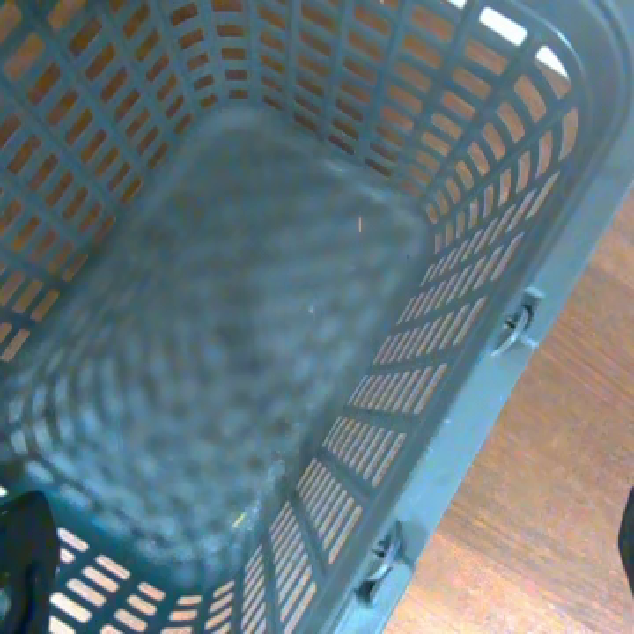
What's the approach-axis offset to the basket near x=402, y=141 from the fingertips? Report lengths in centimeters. about 37.3 cm
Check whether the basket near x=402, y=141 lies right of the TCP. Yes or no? yes
